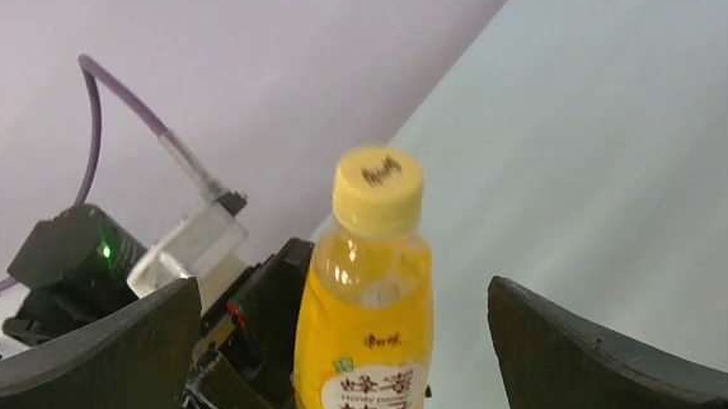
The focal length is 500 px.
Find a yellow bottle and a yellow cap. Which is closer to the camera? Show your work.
Yellow bottle: pixel (364, 339), depth ≈ 19.9 cm
Yellow cap: pixel (379, 181), depth ≈ 16.4 cm
Depths: 16.4 < 19.9
Closer to the camera: yellow cap
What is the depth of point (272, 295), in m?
0.292
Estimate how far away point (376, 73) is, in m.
0.821
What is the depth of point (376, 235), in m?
0.167
